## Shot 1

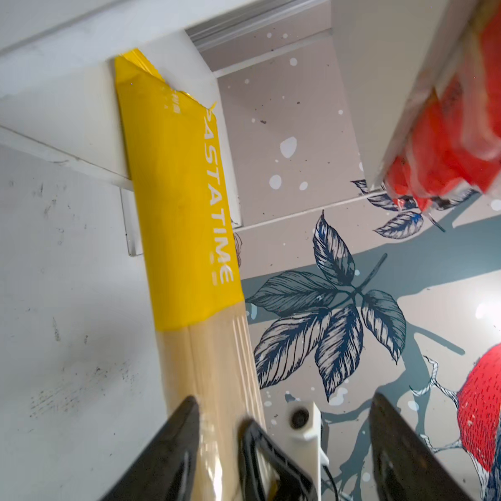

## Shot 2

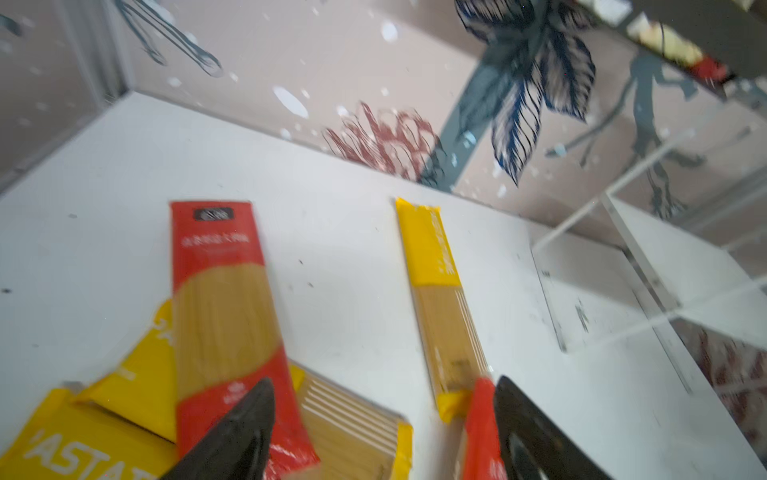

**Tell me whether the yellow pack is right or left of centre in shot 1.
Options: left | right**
left

